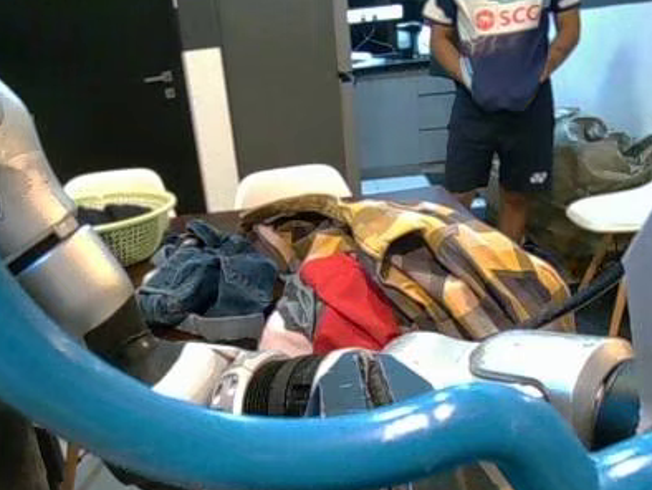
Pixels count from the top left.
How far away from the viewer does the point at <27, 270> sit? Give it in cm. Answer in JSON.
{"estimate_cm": 31.3}
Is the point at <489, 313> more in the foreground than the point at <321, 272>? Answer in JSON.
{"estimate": true}
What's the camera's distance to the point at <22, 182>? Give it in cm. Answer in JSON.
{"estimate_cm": 31.4}
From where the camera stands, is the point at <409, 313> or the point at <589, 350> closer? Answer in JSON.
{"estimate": "point at <589, 350>"}
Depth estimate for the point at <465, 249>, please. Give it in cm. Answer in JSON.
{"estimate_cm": 81.5}
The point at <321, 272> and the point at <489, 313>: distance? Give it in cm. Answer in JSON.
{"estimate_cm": 23.8}
